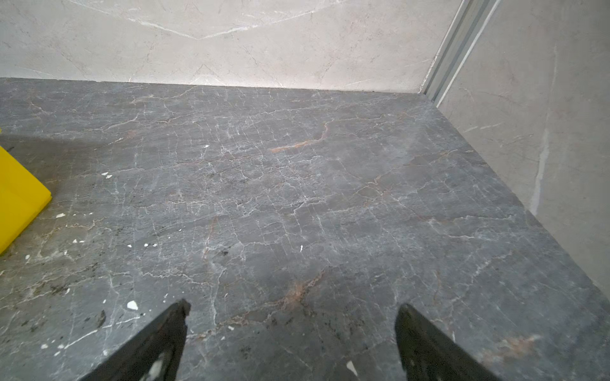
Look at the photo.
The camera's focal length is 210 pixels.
1. How far off is point (506,24) from whoever took this picture? No need to be exact.
About 31 cm.
2. hey which is further back, point (48,144) or point (446,106)
Point (446,106).
3. Compute the norm of the vector from point (428,61) to point (446,106). No need to be exact.
About 9 cm.
4. Depth to point (428,61), please. No need to be exact.
About 40 cm.
5. Estimate how far point (48,144) lies from point (208,315) in the physical scene. No need to be exact.
About 29 cm.
